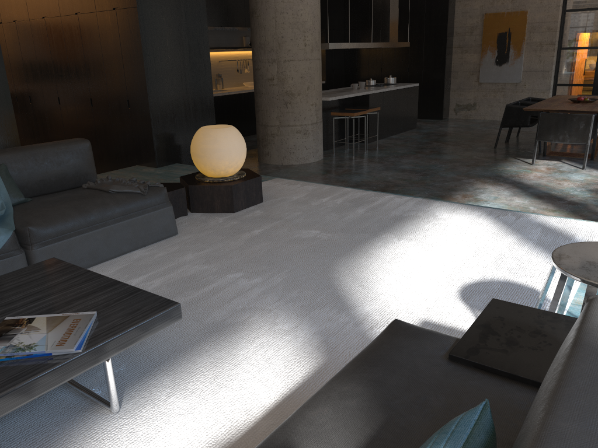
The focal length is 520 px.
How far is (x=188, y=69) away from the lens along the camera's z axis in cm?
610

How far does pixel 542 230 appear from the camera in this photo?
3520 mm

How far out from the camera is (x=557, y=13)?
35.5 feet

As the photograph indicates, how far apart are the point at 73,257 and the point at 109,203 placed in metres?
0.41

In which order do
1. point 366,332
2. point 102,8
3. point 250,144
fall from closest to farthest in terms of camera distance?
point 366,332, point 102,8, point 250,144

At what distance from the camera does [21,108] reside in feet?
24.3

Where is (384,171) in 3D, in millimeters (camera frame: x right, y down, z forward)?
(1225, -749, 7417)

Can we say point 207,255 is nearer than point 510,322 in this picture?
No

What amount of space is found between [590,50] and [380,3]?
15.1 feet

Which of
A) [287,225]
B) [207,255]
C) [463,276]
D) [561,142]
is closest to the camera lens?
[463,276]

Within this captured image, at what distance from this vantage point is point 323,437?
3.84 ft

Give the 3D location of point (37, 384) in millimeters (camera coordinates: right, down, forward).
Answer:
(-785, 483, 1556)

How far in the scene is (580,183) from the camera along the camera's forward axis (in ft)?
21.1

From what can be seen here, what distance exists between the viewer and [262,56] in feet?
25.3

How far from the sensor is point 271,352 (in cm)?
220

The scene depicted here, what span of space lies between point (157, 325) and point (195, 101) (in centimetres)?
481

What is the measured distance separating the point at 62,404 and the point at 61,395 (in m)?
0.06

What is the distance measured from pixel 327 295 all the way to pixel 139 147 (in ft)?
13.5

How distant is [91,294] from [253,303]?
2.74 feet

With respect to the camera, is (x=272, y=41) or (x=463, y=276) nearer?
(x=463, y=276)

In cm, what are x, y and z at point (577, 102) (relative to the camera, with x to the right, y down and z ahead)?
(441, -192, 822)

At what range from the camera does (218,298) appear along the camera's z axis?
2704 millimetres

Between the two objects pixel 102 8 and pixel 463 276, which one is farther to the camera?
pixel 102 8
